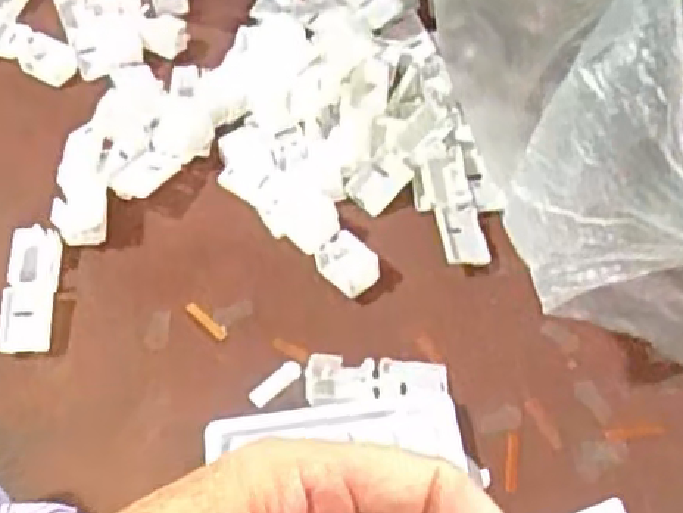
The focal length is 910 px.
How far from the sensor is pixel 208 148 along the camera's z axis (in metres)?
0.42

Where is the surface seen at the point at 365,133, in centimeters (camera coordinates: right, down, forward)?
(1.1, -5.5, 41.0)

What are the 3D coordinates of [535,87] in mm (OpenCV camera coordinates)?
(76, -67, 359)

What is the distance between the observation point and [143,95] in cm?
42.4

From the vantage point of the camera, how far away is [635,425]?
0.36 metres

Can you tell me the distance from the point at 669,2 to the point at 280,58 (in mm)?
196

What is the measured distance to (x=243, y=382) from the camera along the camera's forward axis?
360mm

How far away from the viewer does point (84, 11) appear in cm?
46.3

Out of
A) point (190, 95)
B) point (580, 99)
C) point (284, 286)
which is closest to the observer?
point (580, 99)

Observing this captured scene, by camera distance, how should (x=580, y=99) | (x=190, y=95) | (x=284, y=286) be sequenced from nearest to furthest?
(x=580, y=99) → (x=284, y=286) → (x=190, y=95)

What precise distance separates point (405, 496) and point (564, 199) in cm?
11.1

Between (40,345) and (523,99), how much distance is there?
0.719ft

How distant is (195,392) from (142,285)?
0.05 meters

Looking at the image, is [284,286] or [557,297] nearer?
[557,297]

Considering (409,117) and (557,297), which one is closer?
(557,297)

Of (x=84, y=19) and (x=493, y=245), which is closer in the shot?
(x=493, y=245)

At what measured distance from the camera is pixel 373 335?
1.209ft

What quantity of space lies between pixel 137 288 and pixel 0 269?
5.9 cm

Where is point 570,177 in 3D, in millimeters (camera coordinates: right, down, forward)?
(74, -25, 293)

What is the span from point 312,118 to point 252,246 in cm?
6.8

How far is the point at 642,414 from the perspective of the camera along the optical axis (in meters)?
0.36

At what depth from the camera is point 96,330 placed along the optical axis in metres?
0.37

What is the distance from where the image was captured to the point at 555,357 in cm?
36.9
